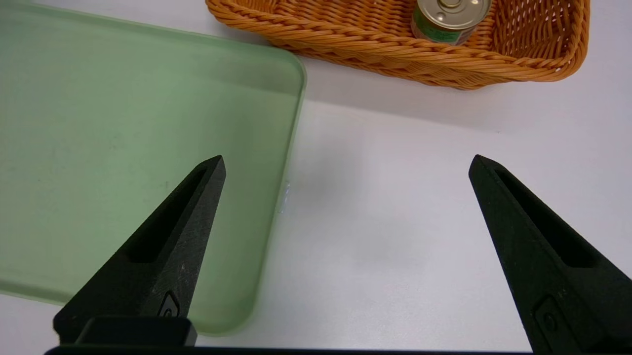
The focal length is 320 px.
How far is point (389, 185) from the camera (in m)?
0.301
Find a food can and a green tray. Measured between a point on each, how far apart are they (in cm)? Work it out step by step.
Food can: at (446, 18), depth ≈ 28.4 cm
Green tray: at (135, 99), depth ≈ 31.3 cm
Offset in the image plane ≈ 30.2 cm
Depth offset = 31.3 - 28.4 = 2.9 cm
Total distance = √(offset in the image plane² + depth offset²) = √(30.2² + 2.9²) = 30.3 cm
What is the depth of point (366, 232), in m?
0.291
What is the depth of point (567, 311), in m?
0.068
